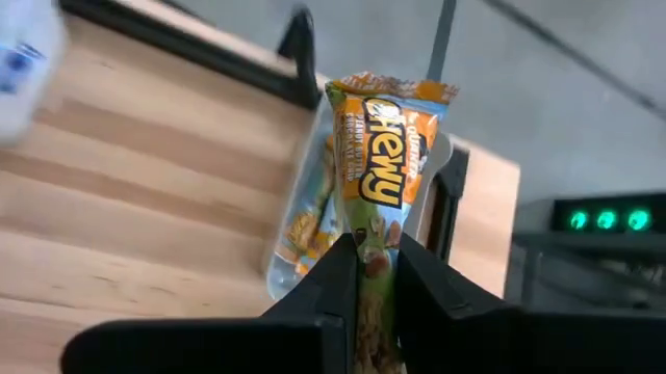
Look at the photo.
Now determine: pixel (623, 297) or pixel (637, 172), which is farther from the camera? Pixel (637, 172), I'd say.
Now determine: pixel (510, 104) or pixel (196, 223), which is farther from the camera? Pixel (510, 104), I'd say.
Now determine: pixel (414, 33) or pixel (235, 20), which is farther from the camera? Pixel (414, 33), I'd say.
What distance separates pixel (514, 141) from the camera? I'd say 5.2 feet.
